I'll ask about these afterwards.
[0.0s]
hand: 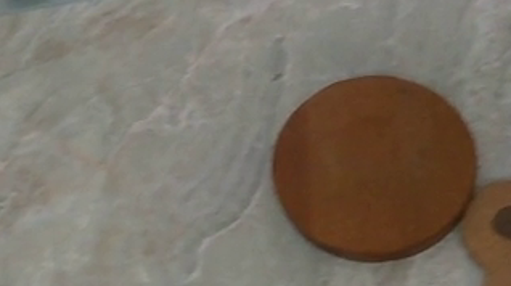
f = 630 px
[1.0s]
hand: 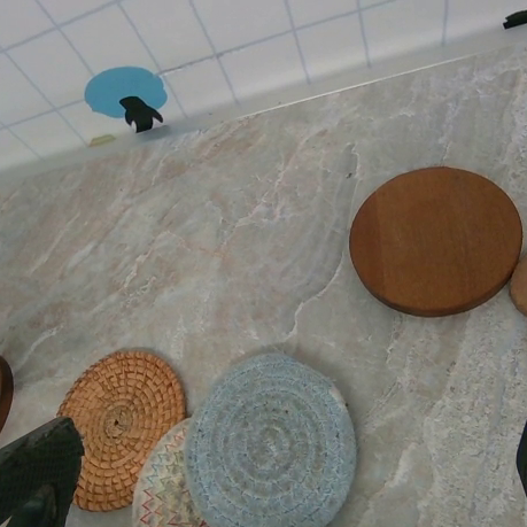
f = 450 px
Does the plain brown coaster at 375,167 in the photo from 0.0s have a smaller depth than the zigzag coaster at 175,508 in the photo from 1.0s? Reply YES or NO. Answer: NO.
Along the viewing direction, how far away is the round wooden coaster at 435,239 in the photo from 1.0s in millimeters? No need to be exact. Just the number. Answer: 290
